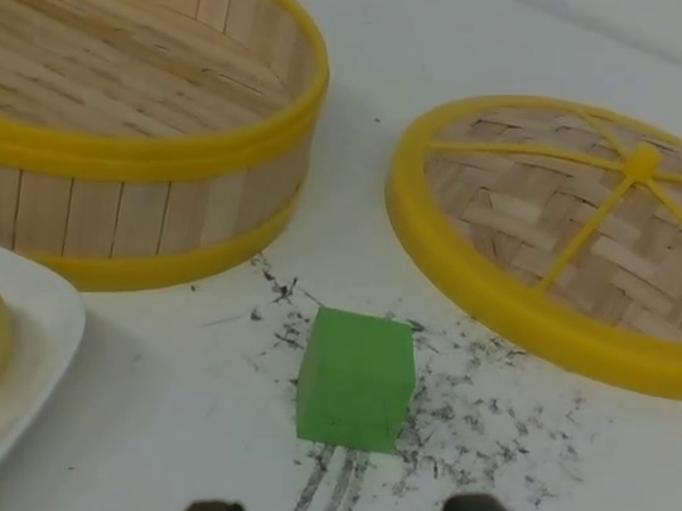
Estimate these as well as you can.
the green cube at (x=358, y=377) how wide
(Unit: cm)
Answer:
4.0
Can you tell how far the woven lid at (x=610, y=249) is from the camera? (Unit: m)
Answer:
0.495
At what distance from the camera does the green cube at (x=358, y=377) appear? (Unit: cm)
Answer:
38.6
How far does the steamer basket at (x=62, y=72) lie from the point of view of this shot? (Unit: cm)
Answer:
51.6
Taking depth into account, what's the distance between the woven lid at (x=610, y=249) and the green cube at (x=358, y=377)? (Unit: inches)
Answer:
6.5
